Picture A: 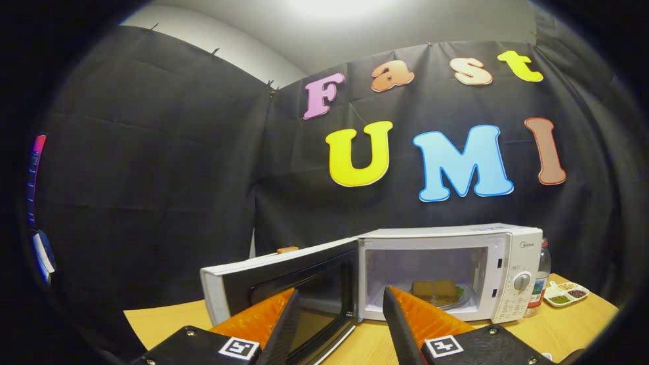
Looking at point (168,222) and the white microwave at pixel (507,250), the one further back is point (168,222).
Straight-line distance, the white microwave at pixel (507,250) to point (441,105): 70.3 cm.
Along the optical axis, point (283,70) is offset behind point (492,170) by 139.8 cm.
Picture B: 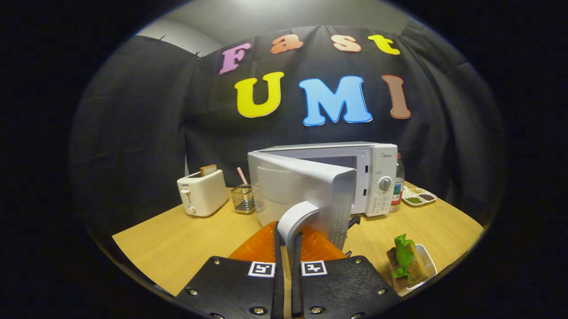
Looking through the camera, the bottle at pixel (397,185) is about 35.5 cm away.
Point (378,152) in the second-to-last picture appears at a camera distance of 83.9 cm.
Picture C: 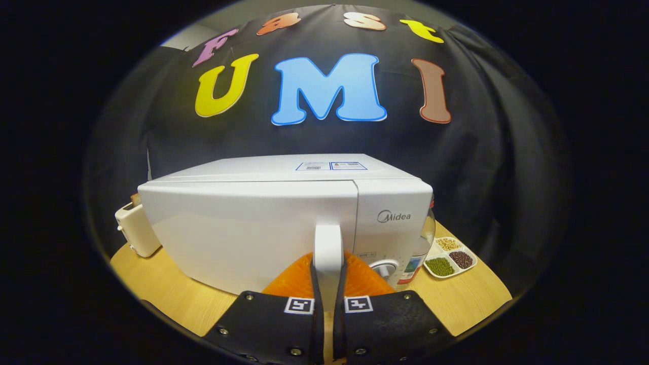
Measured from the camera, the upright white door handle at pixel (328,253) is 11.2 cm away.
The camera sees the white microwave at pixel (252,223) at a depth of 13.1 cm.
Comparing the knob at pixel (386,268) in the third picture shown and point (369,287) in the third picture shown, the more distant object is the knob at pixel (386,268) in the third picture shown.
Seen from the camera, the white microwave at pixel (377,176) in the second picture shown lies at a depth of 33.8 cm.
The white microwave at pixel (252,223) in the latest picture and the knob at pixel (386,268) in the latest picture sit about 14.5 cm from each other.
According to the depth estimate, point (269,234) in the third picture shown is 13.5 cm from the camera.
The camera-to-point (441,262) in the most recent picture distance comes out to 28.2 cm.
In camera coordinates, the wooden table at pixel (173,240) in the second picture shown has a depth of 28.4 cm.
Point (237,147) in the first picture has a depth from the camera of 107.9 cm.
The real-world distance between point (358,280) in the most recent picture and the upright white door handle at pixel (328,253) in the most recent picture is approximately 3.2 cm.
